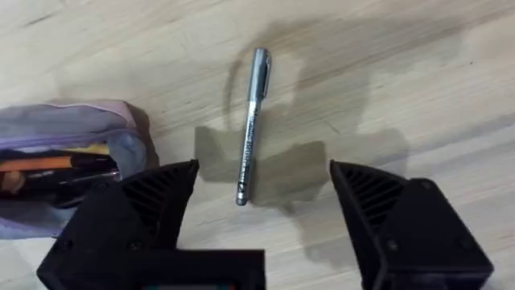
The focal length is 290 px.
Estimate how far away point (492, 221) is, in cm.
26.6
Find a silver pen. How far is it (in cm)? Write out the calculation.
Position in the image: (251, 121)
Edges: (241, 206), (264, 48)
Apparent size = sqrt((264 - 241)**2 + (206 - 48)**2) = 160 px
Actual size ~ 14.1 cm
Distance = focal length * actual size / apparent size = 290 * 14.1 / 160 = 25.6 cm
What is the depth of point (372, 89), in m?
0.252
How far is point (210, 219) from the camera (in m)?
0.290
